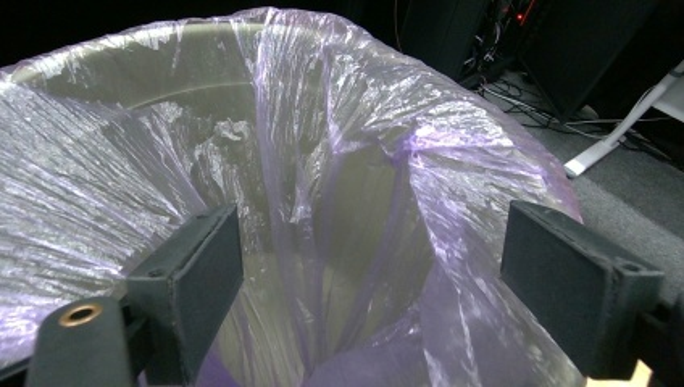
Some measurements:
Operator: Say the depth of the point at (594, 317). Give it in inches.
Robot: ~2.6 inches
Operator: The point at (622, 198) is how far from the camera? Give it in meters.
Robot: ~1.401 meters
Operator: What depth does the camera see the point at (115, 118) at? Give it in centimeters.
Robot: ~15.2 centimeters
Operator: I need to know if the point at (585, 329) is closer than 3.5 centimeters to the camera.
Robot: no
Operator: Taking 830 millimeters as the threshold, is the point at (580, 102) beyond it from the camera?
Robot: yes
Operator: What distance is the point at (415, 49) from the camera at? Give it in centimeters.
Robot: ~155.6 centimeters
